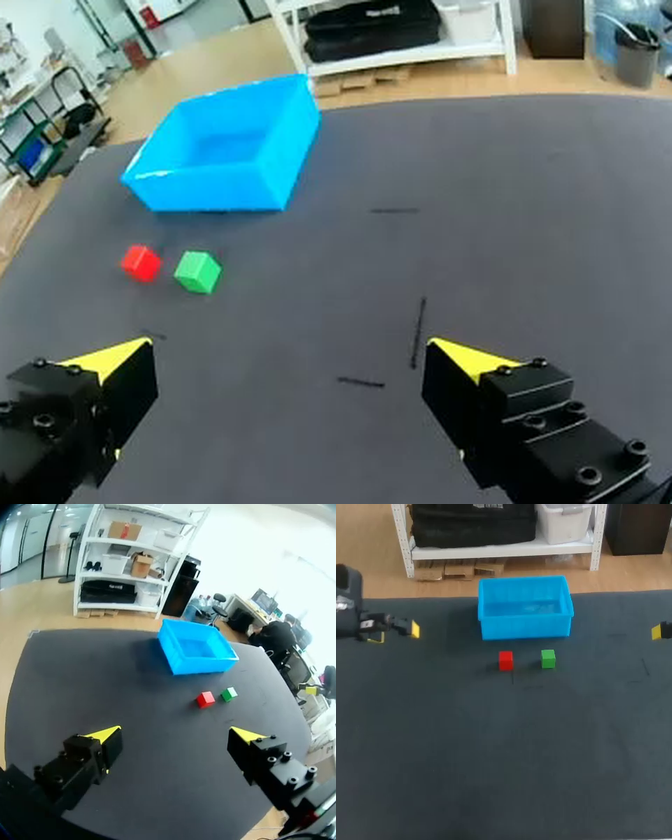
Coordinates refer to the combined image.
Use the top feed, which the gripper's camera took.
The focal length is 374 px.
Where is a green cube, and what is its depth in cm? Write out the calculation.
Pixel: (199, 274)
Edge pixels: (178, 261), (217, 281)
Apparent span = sqrt((217 - 178)^2 + (281 - 261)^2) = 44 px
Real span: about 4.5 cm
Depth = focal length * real span / apparent span = 374 * 4.5 / 44 = 38.2 cm
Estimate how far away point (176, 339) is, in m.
0.34
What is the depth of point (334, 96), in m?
1.93
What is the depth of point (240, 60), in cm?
274.5
